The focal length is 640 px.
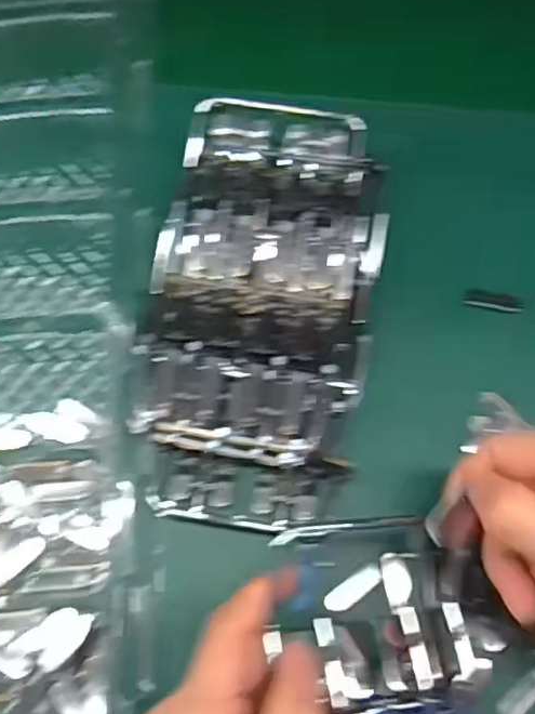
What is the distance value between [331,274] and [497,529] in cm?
15.0

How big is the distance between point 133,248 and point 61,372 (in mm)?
78

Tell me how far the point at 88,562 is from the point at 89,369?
9.9 cm

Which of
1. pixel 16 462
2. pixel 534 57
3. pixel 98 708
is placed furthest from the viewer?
pixel 534 57

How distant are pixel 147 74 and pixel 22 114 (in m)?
0.077

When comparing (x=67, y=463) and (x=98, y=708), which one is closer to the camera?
(x=98, y=708)

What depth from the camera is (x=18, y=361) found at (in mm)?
337

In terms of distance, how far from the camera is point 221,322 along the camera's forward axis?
0.319 metres

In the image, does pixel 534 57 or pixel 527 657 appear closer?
pixel 527 657

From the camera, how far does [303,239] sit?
0.315m

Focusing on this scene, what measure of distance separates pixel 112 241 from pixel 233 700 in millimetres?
244

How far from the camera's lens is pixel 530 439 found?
0.232 m

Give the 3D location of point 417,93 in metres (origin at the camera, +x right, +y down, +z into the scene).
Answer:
(0.210, -0.364, 0.956)

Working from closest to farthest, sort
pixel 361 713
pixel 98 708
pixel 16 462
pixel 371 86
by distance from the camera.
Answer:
pixel 361 713 → pixel 98 708 → pixel 16 462 → pixel 371 86

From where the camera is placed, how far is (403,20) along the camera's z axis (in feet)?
3.110

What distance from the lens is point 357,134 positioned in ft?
1.124

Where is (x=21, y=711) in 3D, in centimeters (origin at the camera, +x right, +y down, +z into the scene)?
(-11.1, 16.0, 27.3)

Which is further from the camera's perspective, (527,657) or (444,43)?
(444,43)

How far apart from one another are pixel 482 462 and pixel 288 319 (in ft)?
0.364

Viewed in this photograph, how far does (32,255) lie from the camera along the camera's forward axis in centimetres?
35.9

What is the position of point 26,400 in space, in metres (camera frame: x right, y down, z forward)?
(-0.124, 0.024, 0.328)

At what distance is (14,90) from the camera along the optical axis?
40.2 centimetres

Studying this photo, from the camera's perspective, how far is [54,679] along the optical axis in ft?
0.915
